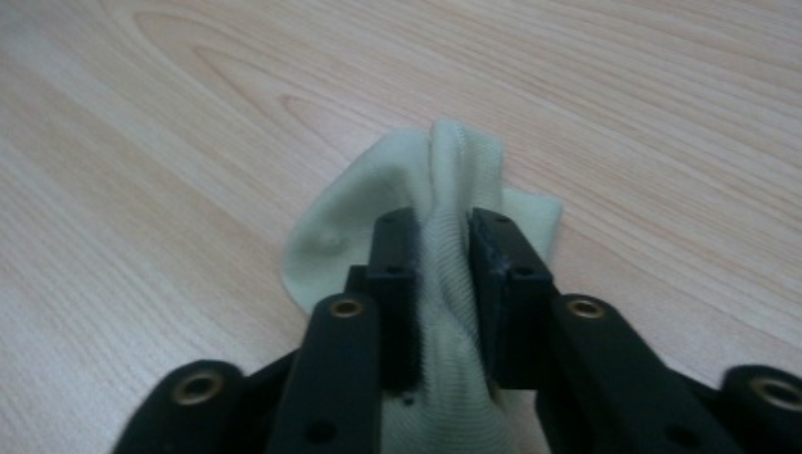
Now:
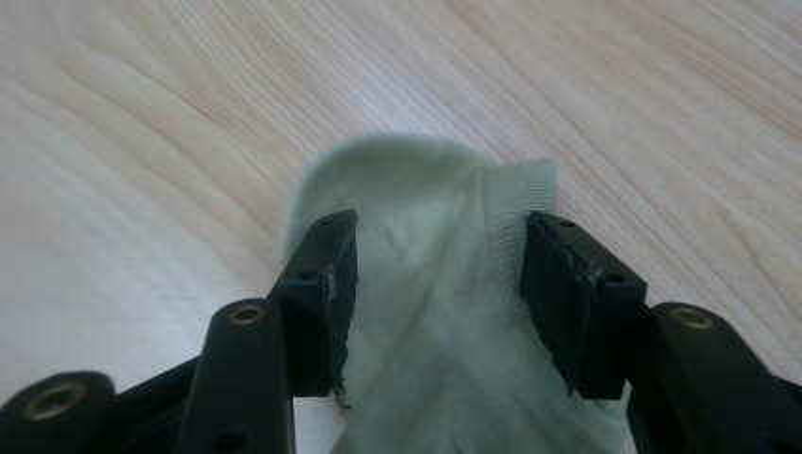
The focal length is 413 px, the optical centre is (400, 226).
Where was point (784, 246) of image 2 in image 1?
out of view
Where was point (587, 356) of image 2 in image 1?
on the gripper
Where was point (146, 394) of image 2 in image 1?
on the gripper
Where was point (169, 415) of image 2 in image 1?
on the gripper
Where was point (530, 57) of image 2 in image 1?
out of view
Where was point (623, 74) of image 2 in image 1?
out of view
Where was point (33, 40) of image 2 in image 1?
out of view
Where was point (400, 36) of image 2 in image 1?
out of view
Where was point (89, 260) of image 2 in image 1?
out of view
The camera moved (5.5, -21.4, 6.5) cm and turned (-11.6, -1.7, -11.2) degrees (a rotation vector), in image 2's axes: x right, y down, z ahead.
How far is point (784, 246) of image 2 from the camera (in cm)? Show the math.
In image 1: out of view, so can't triangulate
Estimated depth ≈ 12.1 cm
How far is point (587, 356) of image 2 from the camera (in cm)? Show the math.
In image 1: it moves with the camera, so can't triangulate
Estimated depth ≈ 7.2 cm
